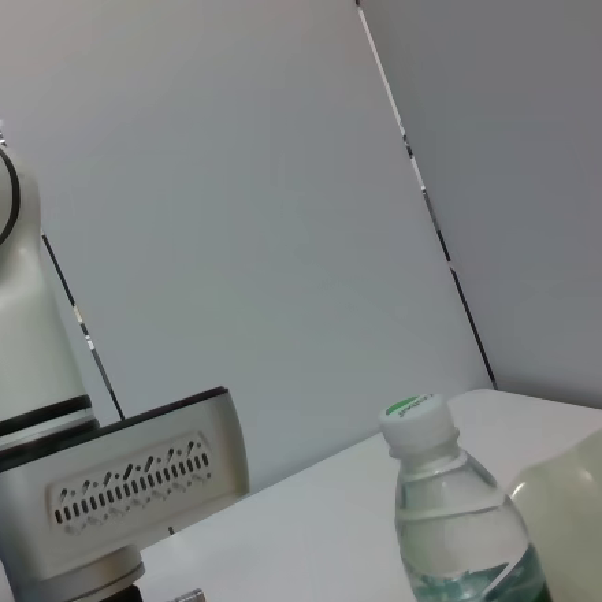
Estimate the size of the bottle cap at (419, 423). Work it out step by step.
Physical size ≈ 3.0 cm
Opposite edges: (385, 436), (449, 412)
Size in pixels = √((449 − 385)² + (436 − 412)²) = 68 px
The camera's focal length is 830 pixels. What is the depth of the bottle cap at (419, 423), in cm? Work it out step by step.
Distance from the camera = focal length × physical size ÷ size in pixels = 830 × 3.0 ÷ 68 = 36.6 cm
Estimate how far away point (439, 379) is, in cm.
94.8
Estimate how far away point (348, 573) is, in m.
0.642
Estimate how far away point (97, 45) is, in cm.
84.6
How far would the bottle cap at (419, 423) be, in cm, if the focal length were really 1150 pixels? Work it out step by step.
Distance from the camera = focal length × physical size ÷ size in pixels = 1150 × 3.0 ÷ 68 = 50.7 cm
